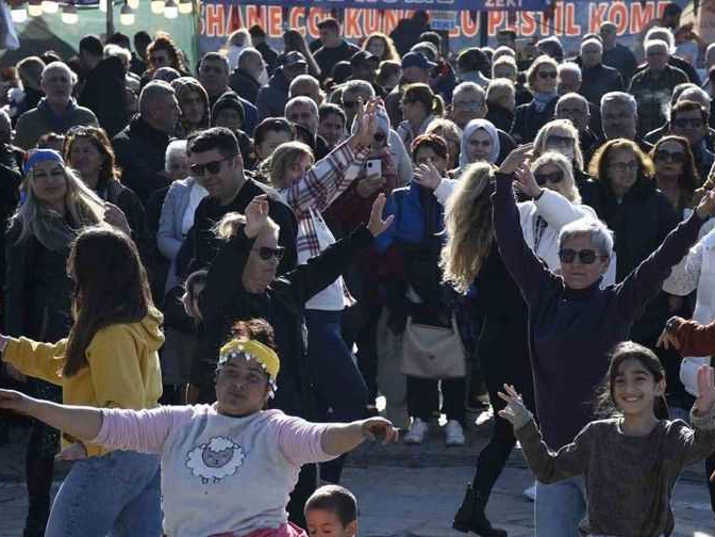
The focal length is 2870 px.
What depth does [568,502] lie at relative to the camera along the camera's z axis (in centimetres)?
1088

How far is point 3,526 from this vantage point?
14.1 m

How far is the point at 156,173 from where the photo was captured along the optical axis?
18.0 meters

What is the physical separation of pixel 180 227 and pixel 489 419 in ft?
8.86

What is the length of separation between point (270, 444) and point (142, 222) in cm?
668

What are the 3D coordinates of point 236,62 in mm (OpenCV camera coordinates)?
(-1328, -2264, 31533)

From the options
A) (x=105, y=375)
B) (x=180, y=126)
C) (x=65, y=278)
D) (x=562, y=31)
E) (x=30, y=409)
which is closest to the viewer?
(x=30, y=409)

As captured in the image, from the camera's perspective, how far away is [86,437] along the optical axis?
908 centimetres

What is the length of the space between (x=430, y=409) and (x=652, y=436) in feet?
24.2

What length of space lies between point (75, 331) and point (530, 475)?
5.94m

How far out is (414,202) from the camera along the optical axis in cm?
1684

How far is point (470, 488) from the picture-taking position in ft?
45.2

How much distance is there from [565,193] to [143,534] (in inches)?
182

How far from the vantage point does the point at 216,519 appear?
8884 millimetres

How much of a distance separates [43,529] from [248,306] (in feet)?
7.45

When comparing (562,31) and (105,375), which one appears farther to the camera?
(562,31)

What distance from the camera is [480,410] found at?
60.3ft

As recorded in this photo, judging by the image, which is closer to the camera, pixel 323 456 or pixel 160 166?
pixel 323 456

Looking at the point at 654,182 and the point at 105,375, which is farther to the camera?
the point at 654,182

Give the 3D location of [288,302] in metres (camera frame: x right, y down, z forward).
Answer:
(-0.28, 0.14, 11.68)

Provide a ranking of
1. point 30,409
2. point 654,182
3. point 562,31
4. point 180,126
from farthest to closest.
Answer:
point 562,31
point 180,126
point 654,182
point 30,409

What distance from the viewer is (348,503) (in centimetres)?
932

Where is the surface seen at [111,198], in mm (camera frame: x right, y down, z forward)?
(-1343, -380, 15639)
